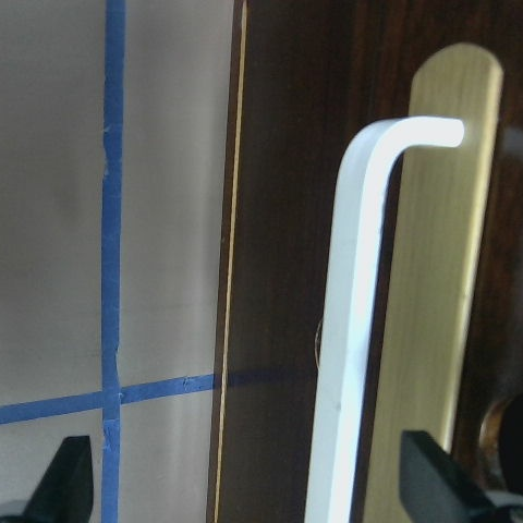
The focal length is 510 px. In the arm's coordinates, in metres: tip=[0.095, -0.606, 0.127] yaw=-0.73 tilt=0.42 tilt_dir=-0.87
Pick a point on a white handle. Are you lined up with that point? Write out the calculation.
White handle: pixel (371, 155)
Where the gripper would land: (129, 331)
Gap right in the image ≈ 0.025 m
Gap up in the image ≈ 0.089 m
Image right, in the arm's axes = (cos(yaw), sin(yaw)) = (cos(-0.73), sin(-0.73)) = (0.745, -0.667)
Image up, in the arm's axes = (-sin(yaw), cos(yaw)) = (0.667, 0.745)
Move = gap right · image right + gap up · image up = 0.025 · (0.745, -0.667) + 0.089 · (0.667, 0.745) = (0.078, 0.050) m
Target = tip + move = (0.095, -0.606) + (0.078, 0.050) = (0.173, -0.556) m
Distance to move = √(0.078² + 0.050²) = 0.093 m
Lined up (within 0.02 m)? 0.093 ≥ 0.02, so no
